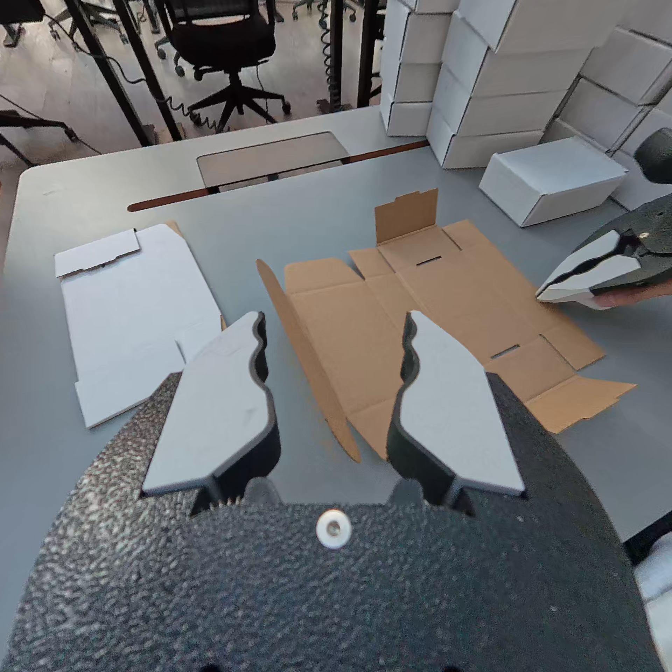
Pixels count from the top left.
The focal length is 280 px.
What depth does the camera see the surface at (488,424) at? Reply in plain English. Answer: The surface at (488,424) sits 72 millimetres from the camera.
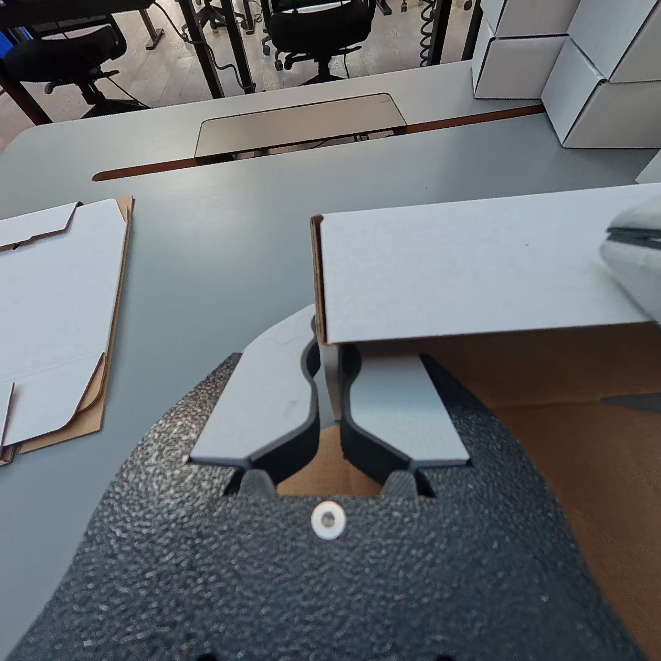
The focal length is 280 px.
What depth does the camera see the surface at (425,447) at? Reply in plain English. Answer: The surface at (425,447) sits 65 millimetres from the camera.
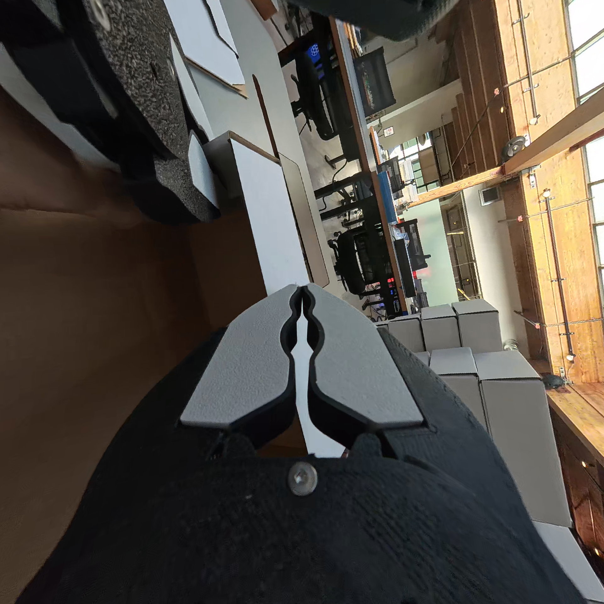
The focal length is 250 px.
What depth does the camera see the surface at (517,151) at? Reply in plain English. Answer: The surface at (517,151) sits 4846 millimetres from the camera.
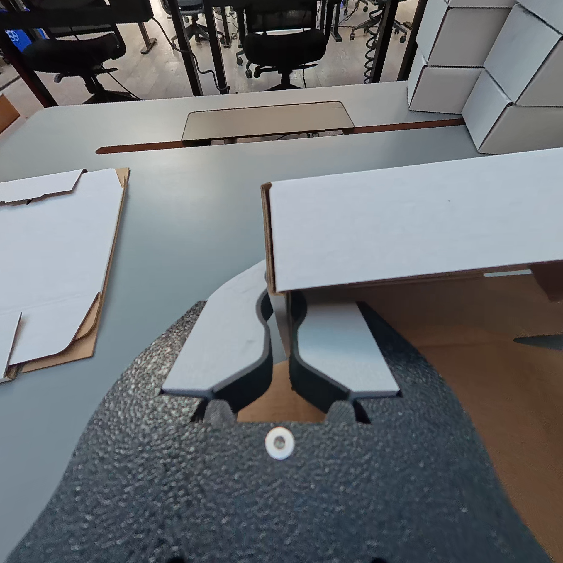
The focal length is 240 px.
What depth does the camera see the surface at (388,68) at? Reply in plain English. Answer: The surface at (388,68) sits 2419 millimetres from the camera.
